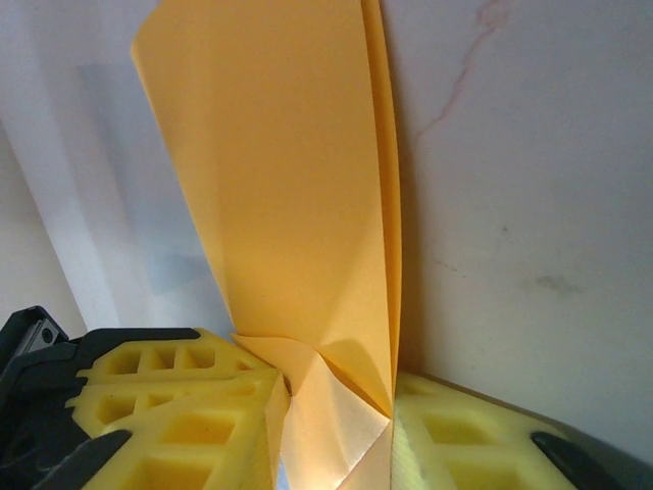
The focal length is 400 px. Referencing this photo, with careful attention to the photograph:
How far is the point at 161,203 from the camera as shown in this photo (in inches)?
7.07

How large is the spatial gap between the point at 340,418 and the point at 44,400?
9.3 centimetres

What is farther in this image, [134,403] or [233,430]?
[134,403]

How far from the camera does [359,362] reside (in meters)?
0.097

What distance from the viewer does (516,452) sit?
58 mm

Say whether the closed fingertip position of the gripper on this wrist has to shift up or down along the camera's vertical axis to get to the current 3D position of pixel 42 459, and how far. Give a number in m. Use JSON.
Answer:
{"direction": "down", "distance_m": 0.024}

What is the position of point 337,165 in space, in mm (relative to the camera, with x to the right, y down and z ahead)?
(3, -16, 83)

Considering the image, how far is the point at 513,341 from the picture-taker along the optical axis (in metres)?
0.069

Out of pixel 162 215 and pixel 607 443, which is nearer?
pixel 607 443

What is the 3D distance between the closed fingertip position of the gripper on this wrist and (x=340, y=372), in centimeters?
1.3

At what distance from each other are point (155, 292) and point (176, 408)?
184 millimetres

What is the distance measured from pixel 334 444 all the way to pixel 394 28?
0.355 feet

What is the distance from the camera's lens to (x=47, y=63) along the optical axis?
0.255 meters

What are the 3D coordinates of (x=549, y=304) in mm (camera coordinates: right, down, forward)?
(35, 9, 62)

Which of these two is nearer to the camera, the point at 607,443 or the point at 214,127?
the point at 607,443

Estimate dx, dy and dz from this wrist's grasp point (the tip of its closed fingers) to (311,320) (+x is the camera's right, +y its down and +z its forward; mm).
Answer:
(-5, -13, 14)

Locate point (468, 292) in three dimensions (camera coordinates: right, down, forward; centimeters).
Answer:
(2.6, 0.9, 7.2)

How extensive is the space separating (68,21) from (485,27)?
21.7 centimetres

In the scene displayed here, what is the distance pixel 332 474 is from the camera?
0.125 meters

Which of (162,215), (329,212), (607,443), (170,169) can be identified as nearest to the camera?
(607,443)

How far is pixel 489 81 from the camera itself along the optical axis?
5.8 cm

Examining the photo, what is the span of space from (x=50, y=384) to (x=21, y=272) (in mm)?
611

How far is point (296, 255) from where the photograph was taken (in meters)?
0.104

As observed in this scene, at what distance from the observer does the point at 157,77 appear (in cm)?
13.1

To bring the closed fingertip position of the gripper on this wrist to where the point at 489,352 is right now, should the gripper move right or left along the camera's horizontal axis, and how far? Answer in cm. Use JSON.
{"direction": "right", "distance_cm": 2.9}

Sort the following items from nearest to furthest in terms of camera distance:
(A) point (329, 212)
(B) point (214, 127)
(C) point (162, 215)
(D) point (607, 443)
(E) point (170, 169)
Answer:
(D) point (607, 443) < (A) point (329, 212) < (B) point (214, 127) < (E) point (170, 169) < (C) point (162, 215)

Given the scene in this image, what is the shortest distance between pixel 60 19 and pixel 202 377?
197 millimetres
